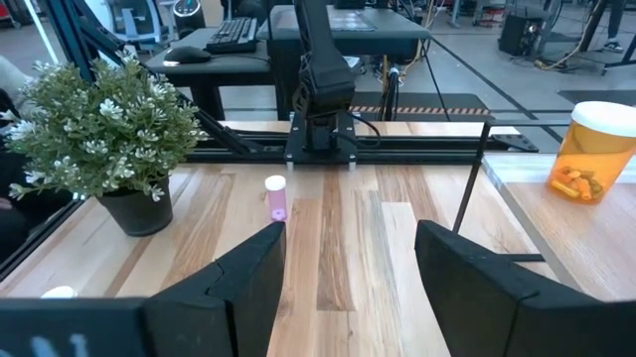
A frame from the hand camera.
Say the depth of the white cap @ 606,117.
Options: 217 mm | 126 mm
=> 217 mm
What's the along-axis gap between the gripper tips and the small orange medicine bottle @ 594,155?
Options: 122 mm | 35 mm | 65 mm
=> 122 mm
how much to nudge the hand left or right for the small orange medicine bottle @ 594,155
Options: 182 mm to the left | 182 mm to the right
=> 182 mm to the right
Need to know: does aligning with the pink white-capped bottle @ 274,181 require a leftward move of the jaws?
Options: No | Yes
=> Yes
